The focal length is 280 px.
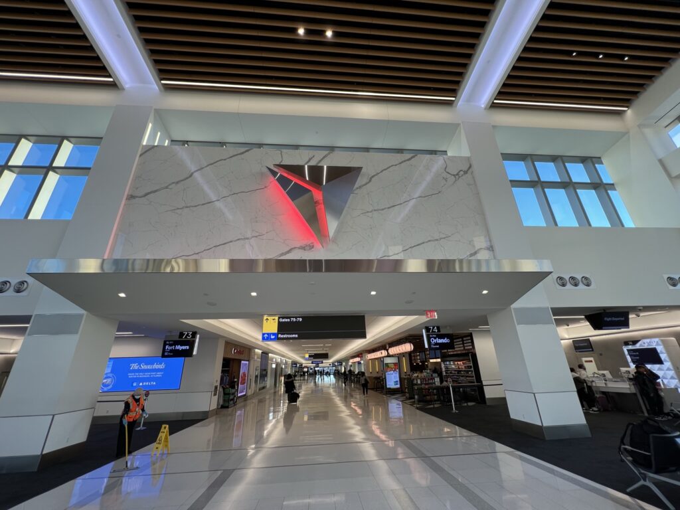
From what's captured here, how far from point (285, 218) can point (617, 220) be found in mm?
11916

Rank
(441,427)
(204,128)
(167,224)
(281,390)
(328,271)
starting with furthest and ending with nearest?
(281,390)
(204,128)
(441,427)
(167,224)
(328,271)

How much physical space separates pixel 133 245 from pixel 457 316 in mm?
9273

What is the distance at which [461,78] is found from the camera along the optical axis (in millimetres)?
8883

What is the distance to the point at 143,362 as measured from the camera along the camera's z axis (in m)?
11.5

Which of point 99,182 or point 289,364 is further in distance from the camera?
point 289,364

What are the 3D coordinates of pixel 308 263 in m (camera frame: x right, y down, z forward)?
(-0.63, 0.18, 5.55)

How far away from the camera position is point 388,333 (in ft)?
44.8

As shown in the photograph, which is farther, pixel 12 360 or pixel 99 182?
pixel 12 360

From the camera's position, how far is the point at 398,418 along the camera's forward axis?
9.84 metres

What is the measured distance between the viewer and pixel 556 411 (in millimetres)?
6531

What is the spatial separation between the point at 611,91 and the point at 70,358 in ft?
56.8

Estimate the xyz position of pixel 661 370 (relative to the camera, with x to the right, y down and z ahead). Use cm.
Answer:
(1202, 434, 1041)

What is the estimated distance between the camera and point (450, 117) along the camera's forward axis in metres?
9.55

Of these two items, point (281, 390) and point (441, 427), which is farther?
point (281, 390)

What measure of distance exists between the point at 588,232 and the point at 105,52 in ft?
49.3

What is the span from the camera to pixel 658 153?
9.32m

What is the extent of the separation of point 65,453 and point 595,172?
18.4m

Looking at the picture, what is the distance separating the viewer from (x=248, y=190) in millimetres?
7250

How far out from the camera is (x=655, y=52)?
827 cm

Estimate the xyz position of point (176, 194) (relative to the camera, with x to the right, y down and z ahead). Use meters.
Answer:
(-4.14, -1.53, 7.07)

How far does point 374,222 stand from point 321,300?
7.98 feet

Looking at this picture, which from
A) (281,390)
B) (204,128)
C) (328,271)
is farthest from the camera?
(281,390)
